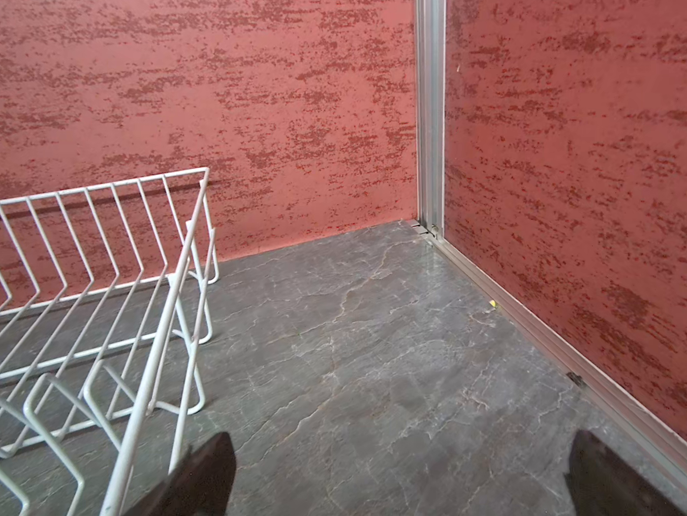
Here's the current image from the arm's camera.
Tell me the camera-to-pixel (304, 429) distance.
About 10.2 in
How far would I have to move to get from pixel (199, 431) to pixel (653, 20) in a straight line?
About 16.6 in
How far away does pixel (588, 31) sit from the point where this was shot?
About 9.9 in
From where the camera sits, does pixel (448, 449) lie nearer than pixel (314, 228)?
Yes
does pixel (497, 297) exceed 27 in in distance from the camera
No
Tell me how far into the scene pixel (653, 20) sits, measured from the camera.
About 8.0 in
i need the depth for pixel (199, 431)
About 10.8 in
